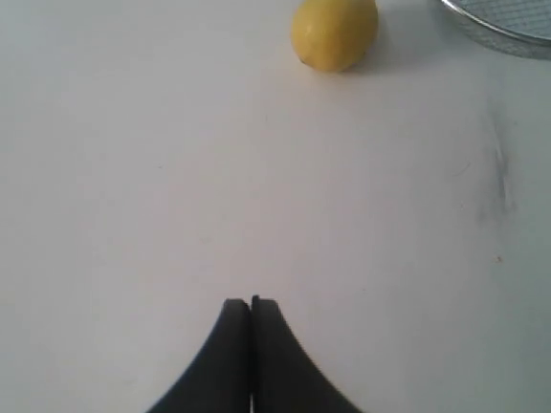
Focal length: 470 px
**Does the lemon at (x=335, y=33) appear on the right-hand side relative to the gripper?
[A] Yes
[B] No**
A

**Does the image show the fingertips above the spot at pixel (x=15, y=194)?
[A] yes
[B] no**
B

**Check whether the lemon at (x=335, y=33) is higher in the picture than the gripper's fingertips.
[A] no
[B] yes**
B

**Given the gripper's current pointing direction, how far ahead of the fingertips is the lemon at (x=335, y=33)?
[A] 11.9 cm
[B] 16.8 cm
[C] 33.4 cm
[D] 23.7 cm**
D

